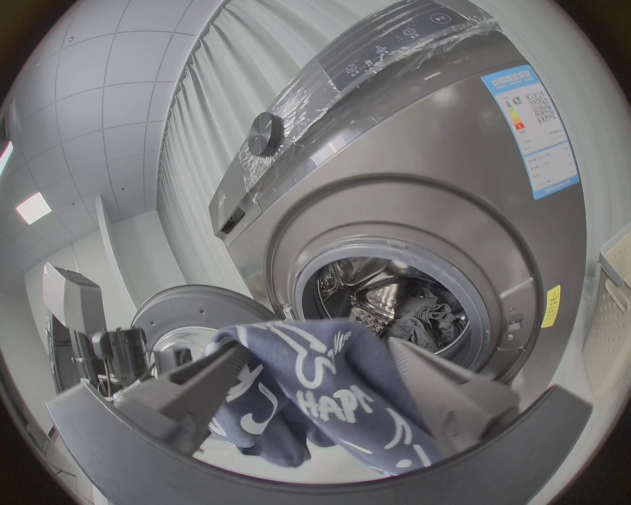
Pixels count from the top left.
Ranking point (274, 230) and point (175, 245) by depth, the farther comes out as point (175, 245).
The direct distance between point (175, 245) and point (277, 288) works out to 332.2 cm.
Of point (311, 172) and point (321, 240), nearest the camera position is point (311, 172).
